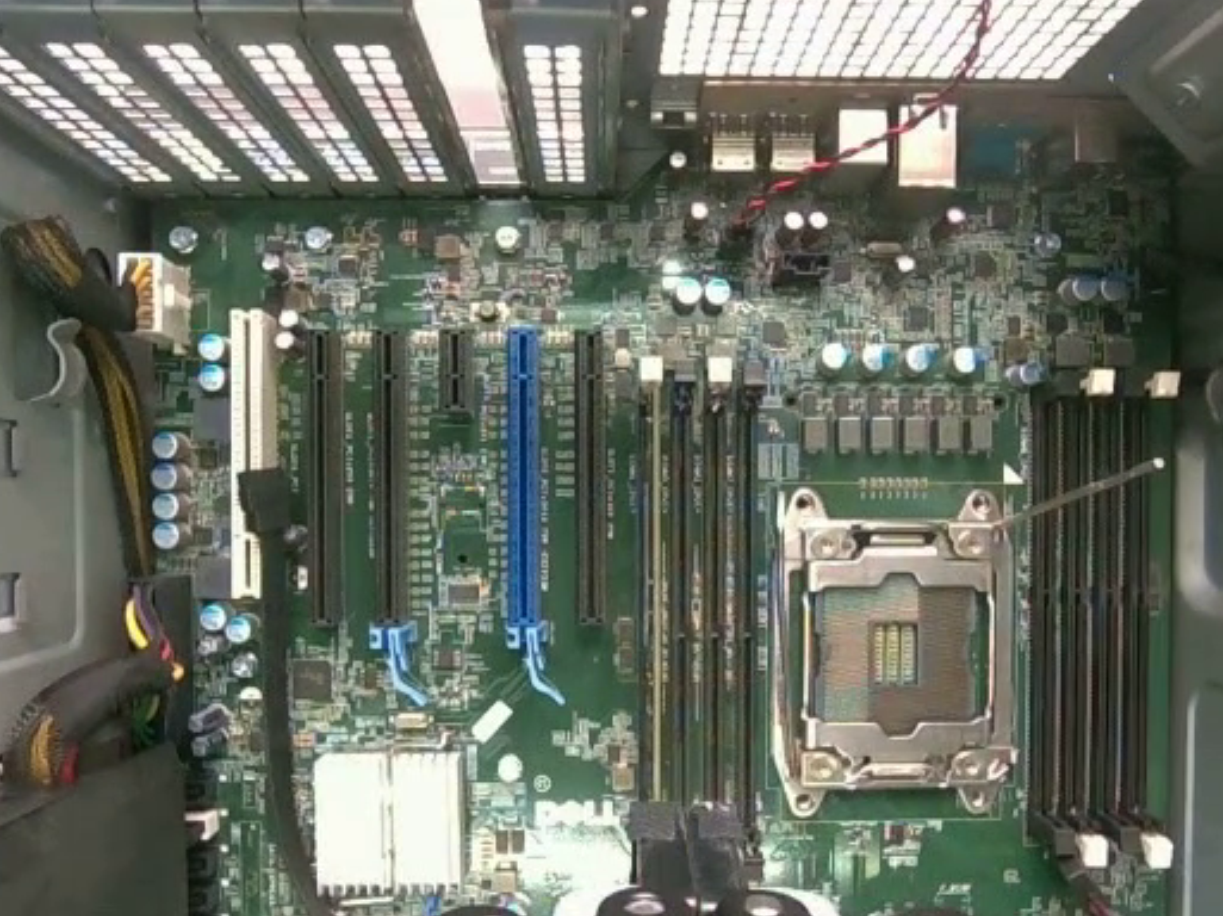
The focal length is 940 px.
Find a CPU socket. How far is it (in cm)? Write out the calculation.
Pixel: (895, 609)
Edges: (892, 521), (892, 788)
Size in the image = 788 - 521 = 267 px
True size: about 8.4 cm
Distance from the camera = focal length * true size / size in the image = 940 * 8.4 / 267 = 29.6 cm
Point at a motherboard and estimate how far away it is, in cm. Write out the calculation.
Pixel: (666, 468)
Edges: (193, 575), (1170, 537)
Size in the image = sqrt((1170 - 193)^2 + (575 - 537)^2) = 978 px
True size: about 31.1 cm
Distance from the camera = focal length * true size / size in the image = 940 * 31.1 / 978 = 29.9 cm
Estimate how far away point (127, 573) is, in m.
0.289
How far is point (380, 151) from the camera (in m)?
0.258
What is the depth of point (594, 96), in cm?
22.4
